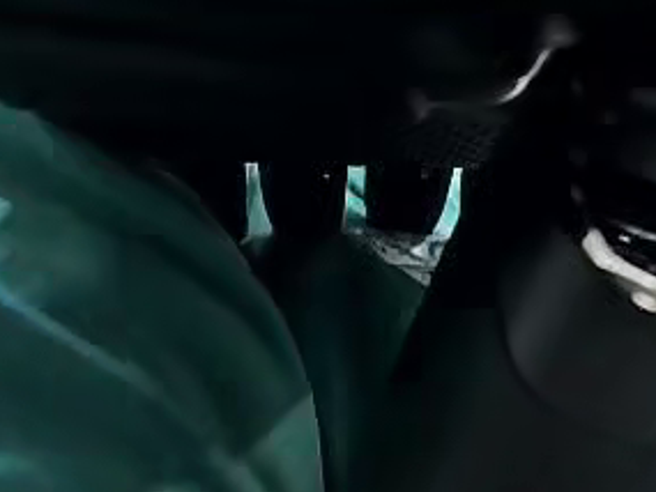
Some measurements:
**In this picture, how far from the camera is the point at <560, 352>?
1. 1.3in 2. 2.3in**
2

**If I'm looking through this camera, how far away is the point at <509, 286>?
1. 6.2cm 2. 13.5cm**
1

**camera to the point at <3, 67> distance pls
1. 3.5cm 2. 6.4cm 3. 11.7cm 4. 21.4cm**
2

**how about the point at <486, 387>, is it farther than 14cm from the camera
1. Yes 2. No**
2

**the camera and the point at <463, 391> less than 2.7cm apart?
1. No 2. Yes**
1

